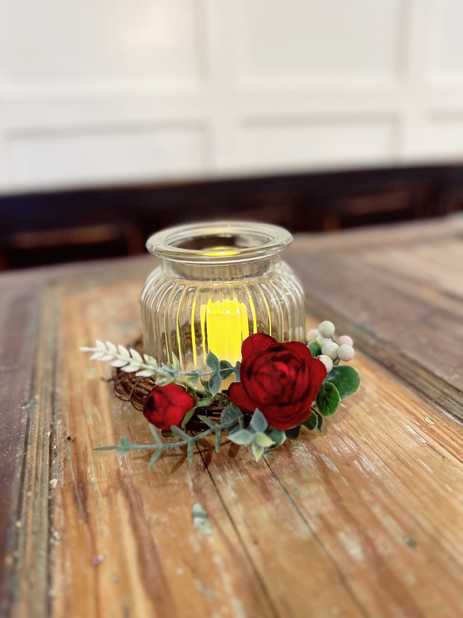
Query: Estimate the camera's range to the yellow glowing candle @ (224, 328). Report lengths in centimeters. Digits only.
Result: 41.2
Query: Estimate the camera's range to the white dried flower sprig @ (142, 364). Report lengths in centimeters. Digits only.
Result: 36.2
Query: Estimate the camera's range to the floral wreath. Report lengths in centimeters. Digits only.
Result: 34.9
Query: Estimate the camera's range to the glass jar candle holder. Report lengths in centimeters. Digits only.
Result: 41.3
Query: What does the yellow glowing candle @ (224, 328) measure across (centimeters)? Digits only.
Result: 3.2
